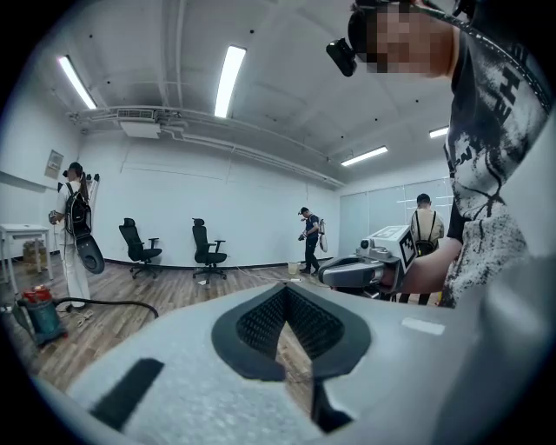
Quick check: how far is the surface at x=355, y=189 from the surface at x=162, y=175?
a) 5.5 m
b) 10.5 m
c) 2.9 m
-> a
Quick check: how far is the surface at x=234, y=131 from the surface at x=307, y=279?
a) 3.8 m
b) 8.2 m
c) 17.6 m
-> a
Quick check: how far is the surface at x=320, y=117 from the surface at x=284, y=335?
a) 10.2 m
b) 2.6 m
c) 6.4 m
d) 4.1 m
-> d
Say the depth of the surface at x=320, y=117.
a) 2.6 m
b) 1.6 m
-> a
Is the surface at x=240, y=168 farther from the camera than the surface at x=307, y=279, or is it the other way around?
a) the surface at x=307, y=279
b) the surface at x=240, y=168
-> b
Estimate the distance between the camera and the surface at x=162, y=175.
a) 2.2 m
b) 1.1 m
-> a
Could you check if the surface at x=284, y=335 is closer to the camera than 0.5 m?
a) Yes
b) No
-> b
